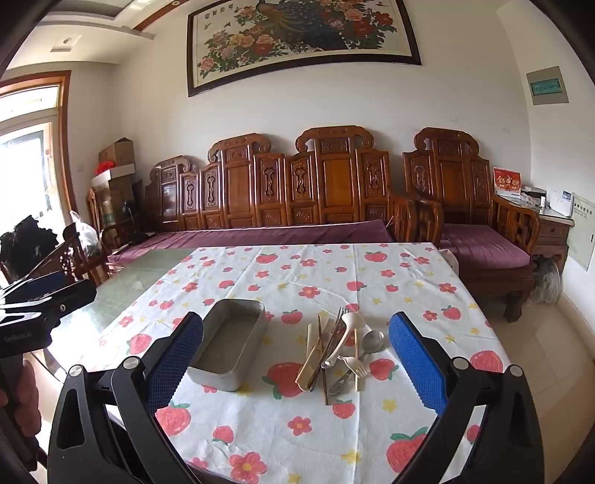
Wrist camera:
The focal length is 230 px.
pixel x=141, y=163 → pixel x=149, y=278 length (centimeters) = 170.1
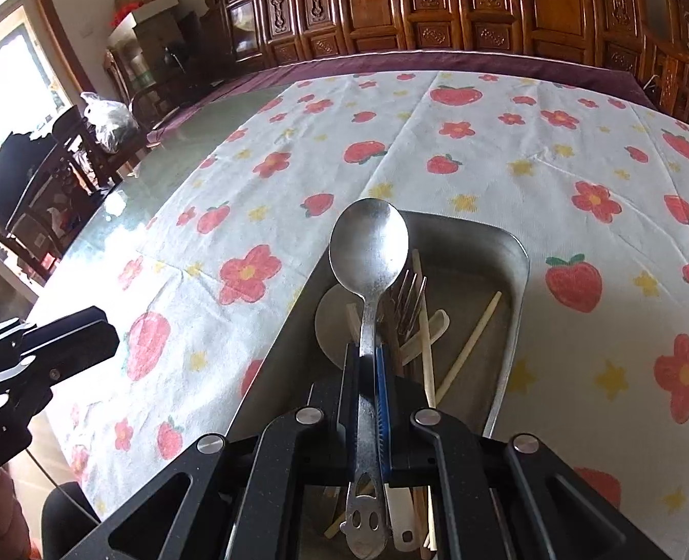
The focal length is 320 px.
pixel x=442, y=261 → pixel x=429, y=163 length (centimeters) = 14.7
